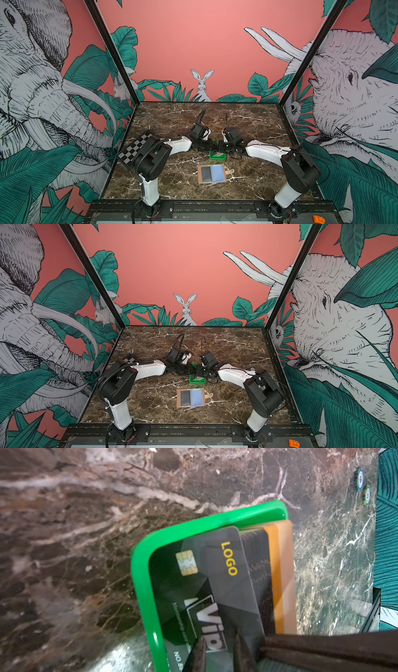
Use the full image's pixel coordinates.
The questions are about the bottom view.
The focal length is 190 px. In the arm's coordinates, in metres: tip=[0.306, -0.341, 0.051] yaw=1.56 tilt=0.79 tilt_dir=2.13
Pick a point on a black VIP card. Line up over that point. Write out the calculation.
Black VIP card: at (183, 591)
Going straight down, the gripper lands at: (214, 647)
Gap right in the picture ≈ -0.011 m
Gap up in the picture ≈ 0.027 m
Picture right, in the arm's axes = (cos(yaw), sin(yaw)) = (cos(1.56), sin(1.56)) = (0.011, 1.000)
Picture up, in the arm's axes = (-sin(yaw), cos(yaw)) = (-1.000, 0.011)
Move = gap right × picture right + gap up × picture up = -0.011 × (0.011, 1.000) + 0.027 × (-1.000, 0.011) = (-0.027, -0.011) m
Target = tip + move = (0.306, -0.341) + (-0.027, -0.011) = (0.279, -0.352) m
Distance to move = √((-0.027)² + (-0.011)²) = 0.029 m
Lined up already (within 0.02 m)? 0.029 ≥ 0.02, so no
